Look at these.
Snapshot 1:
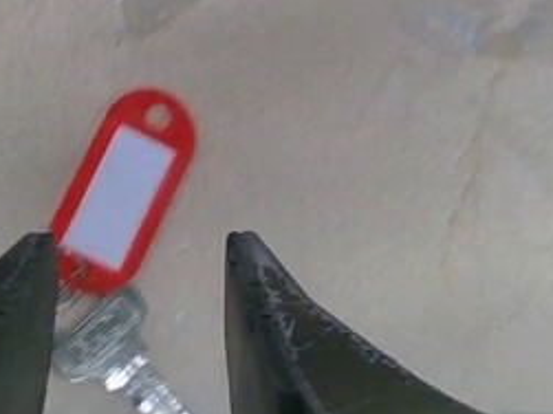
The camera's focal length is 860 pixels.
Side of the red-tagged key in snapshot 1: left.
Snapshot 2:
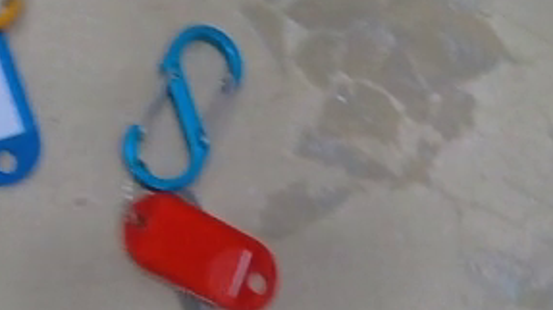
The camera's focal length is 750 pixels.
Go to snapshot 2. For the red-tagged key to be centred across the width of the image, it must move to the right.
